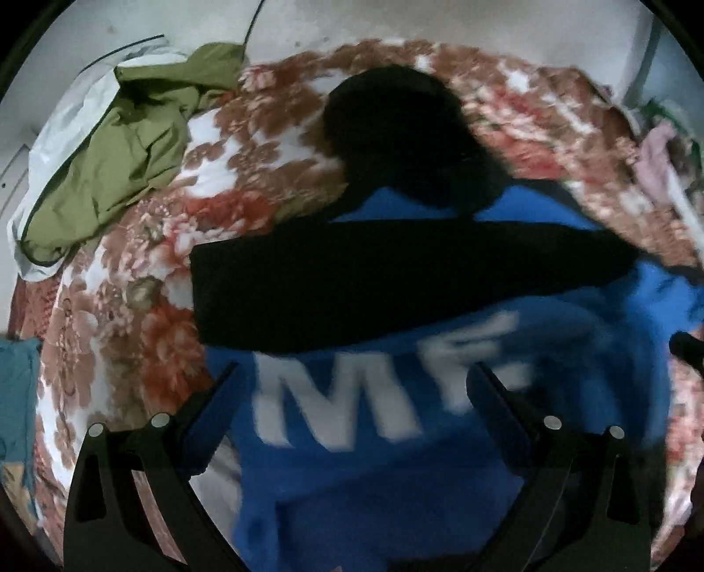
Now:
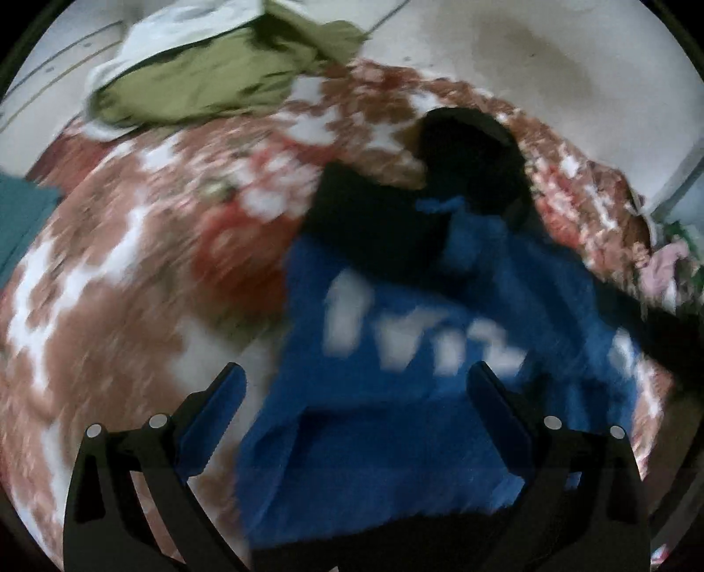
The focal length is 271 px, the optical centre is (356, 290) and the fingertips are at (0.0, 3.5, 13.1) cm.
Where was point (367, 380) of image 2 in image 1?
[335, 458]
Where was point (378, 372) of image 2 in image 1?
[344, 448]
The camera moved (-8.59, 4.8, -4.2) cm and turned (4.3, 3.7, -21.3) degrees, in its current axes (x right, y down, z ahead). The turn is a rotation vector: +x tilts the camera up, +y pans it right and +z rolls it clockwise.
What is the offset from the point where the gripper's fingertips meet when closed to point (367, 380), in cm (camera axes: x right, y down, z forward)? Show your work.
Match in image 1: (335, 458)
Lens distortion: too large to triangulate
Depth ≈ 18.0 cm
Right of the camera ≈ 0.7 cm
Down from the camera ≈ 6.2 cm
Offset = (right, down, depth) − fingertips = (0.7, 6.2, 18.0) − (0.0, 3.5, 13.1) = (0.7, 2.7, 4.9) cm
Between the fingers? no
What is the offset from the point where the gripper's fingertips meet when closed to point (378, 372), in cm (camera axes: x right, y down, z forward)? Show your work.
Match in image 1: (344, 448)
Lens distortion: too large to triangulate
Depth ≈ 18.3 cm
Right of the camera ≈ 1.5 cm
Down from the camera ≈ 5.7 cm
Offset = (right, down, depth) − fingertips = (1.5, 5.7, 18.3) − (0.0, 3.5, 13.1) = (1.5, 2.2, 5.2) cm
Between the fingers? no
